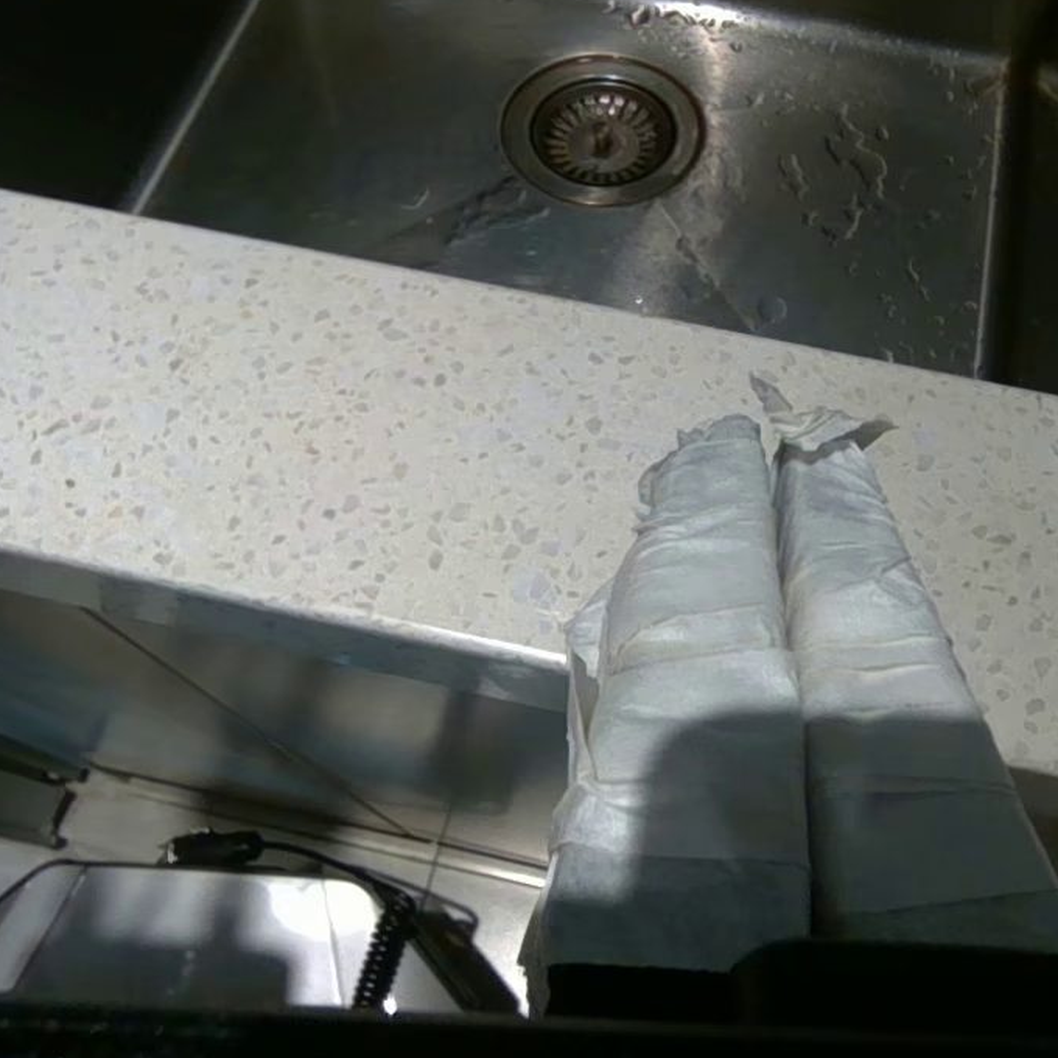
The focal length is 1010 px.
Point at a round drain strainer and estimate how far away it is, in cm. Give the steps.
Location: (604, 131)
Endpoints: (503, 130), (700, 130)
Size in pixels = 700 - 503 = 197 px
Real size ≈ 11.8 cm
Distance = focal length * real size / size in pixels = 1010 * 11.8 / 197 = 60.5 cm
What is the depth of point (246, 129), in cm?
59.4
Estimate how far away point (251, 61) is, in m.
0.616
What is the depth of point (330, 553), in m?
0.227
